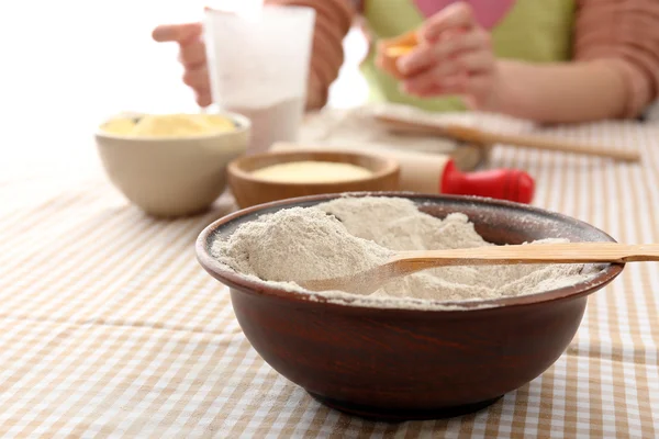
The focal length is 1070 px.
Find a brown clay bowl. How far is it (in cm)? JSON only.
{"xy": [414, 338], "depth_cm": 51.7}
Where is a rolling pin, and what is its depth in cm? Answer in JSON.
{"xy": [444, 175], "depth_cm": 81.2}
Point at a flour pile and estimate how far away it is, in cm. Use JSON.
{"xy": [373, 243], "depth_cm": 59.6}
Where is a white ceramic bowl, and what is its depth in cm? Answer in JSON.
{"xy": [172, 167], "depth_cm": 81.0}
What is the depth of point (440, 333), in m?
0.516
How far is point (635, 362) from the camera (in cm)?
61.5
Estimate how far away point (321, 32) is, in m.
1.261
